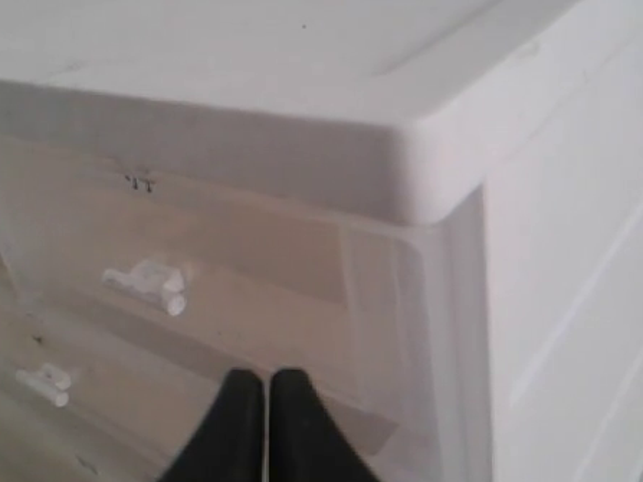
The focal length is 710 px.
> Which one is more in the foreground, the spot at (286, 371) or the spot at (425, 325)?
The spot at (286, 371)
> Which one is more in the foreground, the spot at (501, 476) or the spot at (468, 233)?
The spot at (468, 233)
> Which one is more in the foreground, the spot at (481, 269) or the spot at (301, 374)?
The spot at (301, 374)
> From this vantage point, how far off is the spot at (538, 219)?
~16.5 cm
